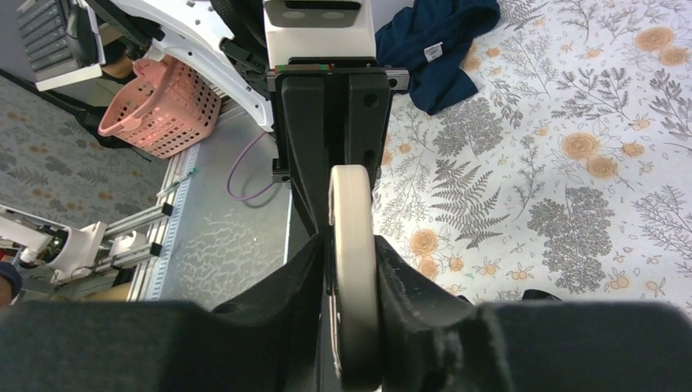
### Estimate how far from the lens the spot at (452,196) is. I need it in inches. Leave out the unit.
20.2

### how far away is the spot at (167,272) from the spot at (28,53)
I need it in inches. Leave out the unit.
25.7

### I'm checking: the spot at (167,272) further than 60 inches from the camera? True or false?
false

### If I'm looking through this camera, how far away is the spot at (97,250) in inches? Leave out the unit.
36.8

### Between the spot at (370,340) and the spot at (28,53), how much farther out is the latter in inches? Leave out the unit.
29.7

